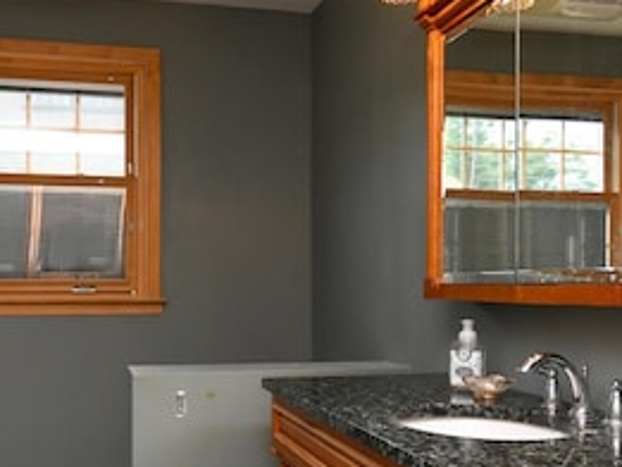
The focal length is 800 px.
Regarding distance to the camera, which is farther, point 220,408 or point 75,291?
point 75,291

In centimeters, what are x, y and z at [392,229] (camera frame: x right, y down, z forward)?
(30, -1, 298)

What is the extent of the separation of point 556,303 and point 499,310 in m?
0.43

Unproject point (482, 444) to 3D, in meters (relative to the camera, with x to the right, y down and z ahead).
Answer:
(0.31, 0.38, 1.42)

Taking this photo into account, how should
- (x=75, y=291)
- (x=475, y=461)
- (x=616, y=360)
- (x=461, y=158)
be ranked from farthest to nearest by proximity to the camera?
(x=75, y=291), (x=461, y=158), (x=616, y=360), (x=475, y=461)

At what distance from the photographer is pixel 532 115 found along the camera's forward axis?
204 cm

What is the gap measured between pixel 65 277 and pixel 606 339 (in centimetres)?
264

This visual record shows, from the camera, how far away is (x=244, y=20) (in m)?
4.01

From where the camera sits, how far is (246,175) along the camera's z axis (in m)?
3.97

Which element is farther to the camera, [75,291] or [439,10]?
[75,291]

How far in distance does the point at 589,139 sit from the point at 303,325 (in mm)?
2392

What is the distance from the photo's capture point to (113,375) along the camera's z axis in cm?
373

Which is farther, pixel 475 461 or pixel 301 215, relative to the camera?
pixel 301 215

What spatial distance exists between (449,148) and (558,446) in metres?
1.19

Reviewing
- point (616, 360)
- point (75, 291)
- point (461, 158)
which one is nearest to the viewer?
point (616, 360)

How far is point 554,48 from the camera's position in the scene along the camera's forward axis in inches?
76.2

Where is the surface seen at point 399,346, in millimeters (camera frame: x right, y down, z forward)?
(321, 422, 2914)

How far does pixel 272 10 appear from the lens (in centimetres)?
405

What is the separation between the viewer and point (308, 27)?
4101mm

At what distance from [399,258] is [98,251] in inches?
63.0

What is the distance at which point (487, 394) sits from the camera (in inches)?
76.0

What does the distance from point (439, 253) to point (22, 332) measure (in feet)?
7.03

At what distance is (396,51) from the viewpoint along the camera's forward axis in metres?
2.98
